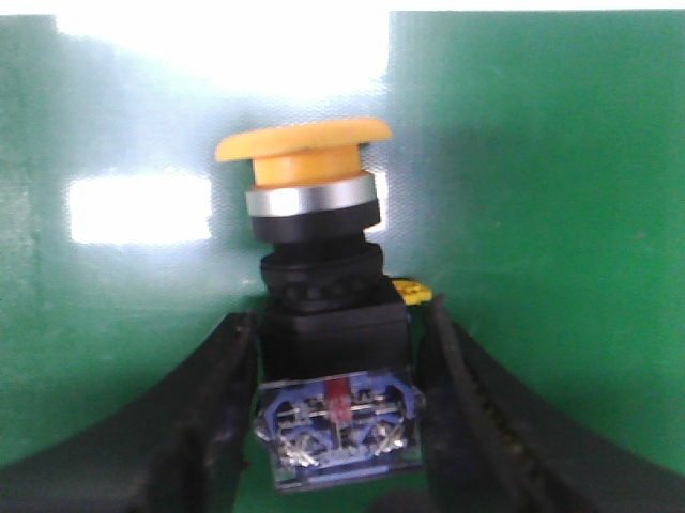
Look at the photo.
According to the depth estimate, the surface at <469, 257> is 14 cm from the camera.
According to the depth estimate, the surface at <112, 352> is 13 cm from the camera.
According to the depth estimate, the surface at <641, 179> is 14 cm from the camera.
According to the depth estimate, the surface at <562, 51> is 14 cm from the camera.
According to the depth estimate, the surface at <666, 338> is 15 cm from the camera.
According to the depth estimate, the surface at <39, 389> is 13 cm from the camera.
